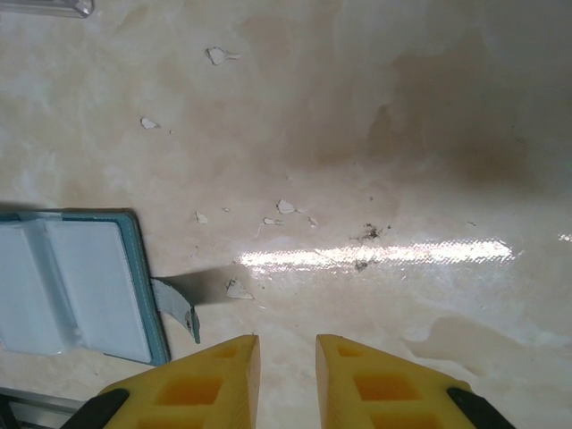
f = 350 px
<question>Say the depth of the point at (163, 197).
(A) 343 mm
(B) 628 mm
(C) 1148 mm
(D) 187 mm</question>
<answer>D</answer>
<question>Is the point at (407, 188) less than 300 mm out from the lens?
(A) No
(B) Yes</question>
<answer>B</answer>
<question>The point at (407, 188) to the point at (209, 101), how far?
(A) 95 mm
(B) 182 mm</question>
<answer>A</answer>
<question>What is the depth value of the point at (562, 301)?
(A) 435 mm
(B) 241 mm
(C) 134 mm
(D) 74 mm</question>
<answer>C</answer>
